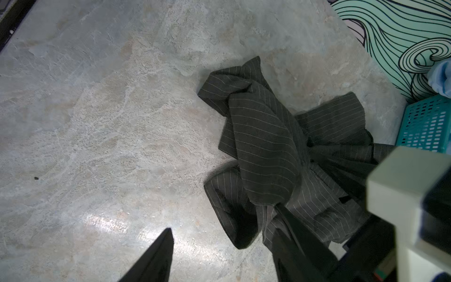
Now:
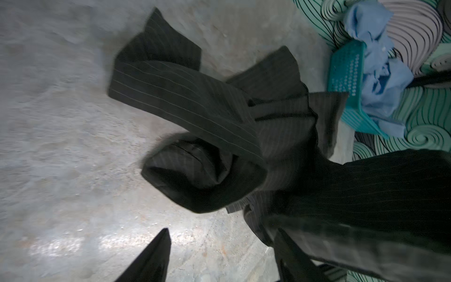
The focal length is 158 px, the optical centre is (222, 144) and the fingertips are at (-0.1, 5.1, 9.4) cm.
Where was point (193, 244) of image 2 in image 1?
[230, 264]
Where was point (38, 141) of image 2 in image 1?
[147, 141]
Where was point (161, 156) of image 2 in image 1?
[224, 177]
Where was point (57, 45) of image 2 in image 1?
[175, 76]
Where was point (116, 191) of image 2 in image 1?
[184, 193]
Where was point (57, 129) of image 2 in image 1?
[160, 135]
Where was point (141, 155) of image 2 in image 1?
[208, 168]
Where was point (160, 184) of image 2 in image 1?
[216, 204]
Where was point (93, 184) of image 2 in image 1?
[171, 182]
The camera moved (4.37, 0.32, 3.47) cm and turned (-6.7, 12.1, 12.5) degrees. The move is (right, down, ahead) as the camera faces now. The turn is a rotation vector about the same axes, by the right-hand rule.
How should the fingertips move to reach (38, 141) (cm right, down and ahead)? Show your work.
Same point in image 1: (147, 141)
Lens distortion: small
With the camera's turn undone = (147, 141) rotated by (6.7, -12.1, -12.5) degrees = (100, 143)
Disparity in x = 100 - 38 = 62 px
Pixels from centre = 100 - 222 = -122 px
Depth = (focal length * move right - pixels from centre * move ahead) / disparity = (158 * 4.37 - (-122) * 3.47) / 62 = (690.46 - (-423.34)) / 62 = 1113.8 / 62 = 18.0 cm
Right of the camera = (x - centre x) * depth / focal length = (38 - 222) * 18.0 / 158 = -21.0 cm
Down from the camera = (y - centre y) * depth / focal length = (141 - 144) * 18.0 / 158 = -0.3 cm
Offset = (right, down, depth) - fingertips = (-21.0, -0.3, 18.0) - (-0.1, 5.1, 9.4) = (-20.9, -5.4, 8.6) cm
Would the fingertips close on that exact spot? no
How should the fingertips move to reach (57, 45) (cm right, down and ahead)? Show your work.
Same point in image 1: (175, 76)
Lens distortion: small
With the camera's turn undone = (175, 76) rotated by (6.7, -12.1, -12.5) degrees = (113, 62)
Disparity in x = 113 - 57 = 56 px
Pixels from centre = 113 - 222 = -109 px
Depth = (focal length * move right - pixels from centre * move ahead) / disparity = (158 * 4.37 - (-109) * 3.47) / 56 = (690.46 - (-378.23)) / 56 = 1068.69 / 56 = 19.1 cm
Right of the camera ≈ -19.9 cm
Down from the camera ≈ -11.3 cm
Offset = (right, down, depth) - fingertips = (-19.9, -11.3, 19.1) - (-0.1, 5.1, 9.4) = (-19.8, -16.4, 9.7) cm
Would the fingertips close on that exact spot? no
